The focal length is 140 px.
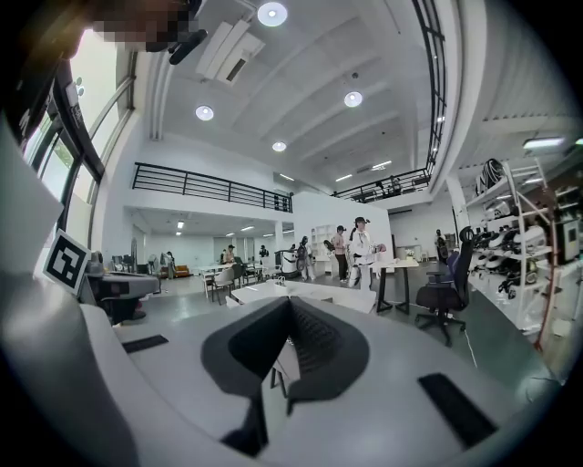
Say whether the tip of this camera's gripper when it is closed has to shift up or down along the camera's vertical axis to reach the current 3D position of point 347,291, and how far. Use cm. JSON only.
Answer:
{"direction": "down", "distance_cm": 42.8}

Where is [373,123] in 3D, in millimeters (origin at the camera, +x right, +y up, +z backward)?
(3218, 4268, -4119)

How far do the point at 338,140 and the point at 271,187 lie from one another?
3721 mm

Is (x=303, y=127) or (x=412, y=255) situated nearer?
(x=412, y=255)

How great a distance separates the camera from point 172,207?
307.8 cm

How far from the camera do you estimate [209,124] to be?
3906mm

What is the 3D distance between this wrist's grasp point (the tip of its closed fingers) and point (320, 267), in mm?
5313

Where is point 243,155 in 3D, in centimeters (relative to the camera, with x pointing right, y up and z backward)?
(-196.2, 307.4, -498.1)

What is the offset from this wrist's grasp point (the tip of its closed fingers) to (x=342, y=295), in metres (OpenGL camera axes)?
(0.391, -0.429, -0.833)

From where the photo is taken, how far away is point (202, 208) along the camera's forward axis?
3.68 m

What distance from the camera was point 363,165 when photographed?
684.5 centimetres

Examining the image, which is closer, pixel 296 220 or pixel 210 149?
pixel 210 149

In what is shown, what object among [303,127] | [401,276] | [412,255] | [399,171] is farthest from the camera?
[399,171]

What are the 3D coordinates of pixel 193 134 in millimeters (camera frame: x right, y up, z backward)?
(-3482, 3420, -3613)

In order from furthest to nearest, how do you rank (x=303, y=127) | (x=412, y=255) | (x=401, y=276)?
(x=303, y=127) → (x=401, y=276) → (x=412, y=255)

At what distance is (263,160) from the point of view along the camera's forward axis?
558.1 cm

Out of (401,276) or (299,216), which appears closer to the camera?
(401,276)

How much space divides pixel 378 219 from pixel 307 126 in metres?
4.49

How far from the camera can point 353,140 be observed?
5.21 m

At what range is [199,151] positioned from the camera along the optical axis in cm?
392.0

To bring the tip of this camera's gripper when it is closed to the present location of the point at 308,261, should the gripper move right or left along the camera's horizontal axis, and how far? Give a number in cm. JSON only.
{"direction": "right", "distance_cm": 56.2}

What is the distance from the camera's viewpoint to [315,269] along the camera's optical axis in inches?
196.46

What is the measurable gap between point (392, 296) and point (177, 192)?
238.69 inches

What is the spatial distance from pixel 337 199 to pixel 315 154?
3.12 m

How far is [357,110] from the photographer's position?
3.70 metres

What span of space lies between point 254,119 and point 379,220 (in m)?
5.70

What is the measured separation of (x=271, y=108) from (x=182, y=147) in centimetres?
335.3
